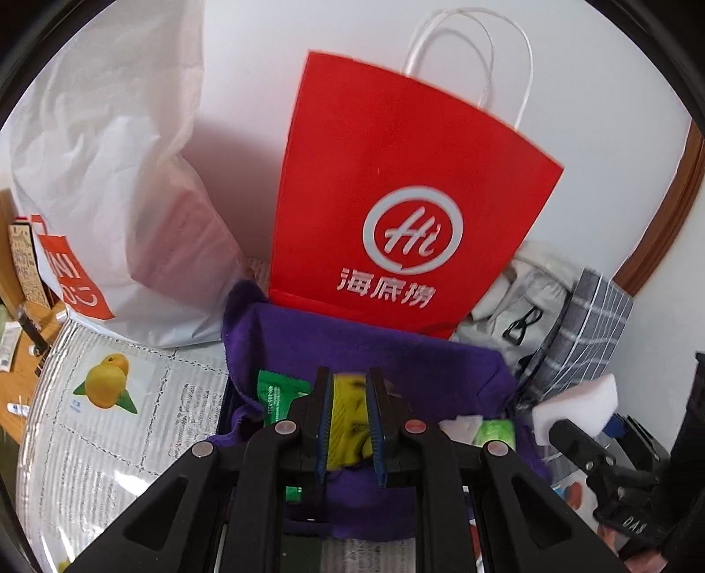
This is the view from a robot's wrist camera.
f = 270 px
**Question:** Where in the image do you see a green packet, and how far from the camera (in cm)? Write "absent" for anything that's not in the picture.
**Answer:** x=278, y=392, 23.9 centimeters

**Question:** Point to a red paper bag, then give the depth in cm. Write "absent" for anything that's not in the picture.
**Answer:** x=397, y=199, 19.2 centimeters

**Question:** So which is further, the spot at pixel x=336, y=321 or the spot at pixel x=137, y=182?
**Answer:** the spot at pixel x=336, y=321

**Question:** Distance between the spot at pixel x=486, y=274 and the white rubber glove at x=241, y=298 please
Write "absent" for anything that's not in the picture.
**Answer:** absent

